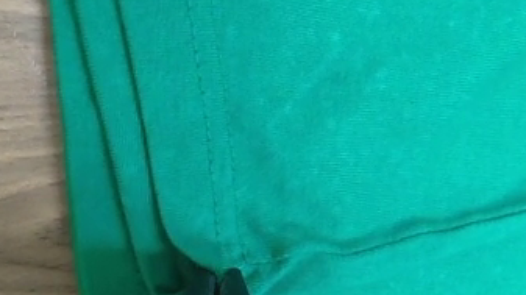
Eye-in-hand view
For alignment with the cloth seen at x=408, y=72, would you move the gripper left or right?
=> right
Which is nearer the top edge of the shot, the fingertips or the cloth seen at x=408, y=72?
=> the cloth seen at x=408, y=72
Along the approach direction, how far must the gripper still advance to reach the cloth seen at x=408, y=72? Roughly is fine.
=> 5 centimeters
